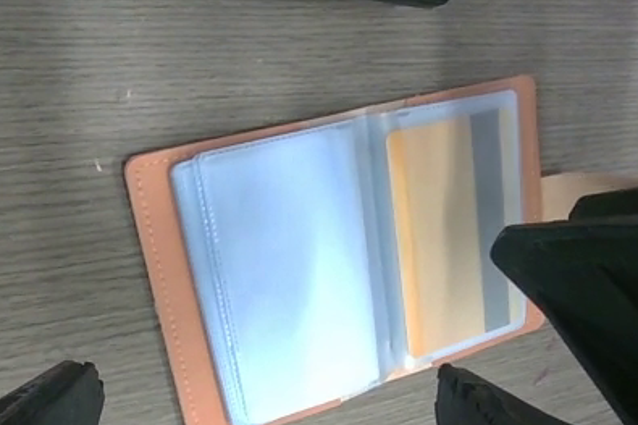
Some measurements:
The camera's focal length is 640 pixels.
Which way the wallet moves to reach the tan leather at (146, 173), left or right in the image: left.
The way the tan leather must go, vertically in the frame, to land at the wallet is down.
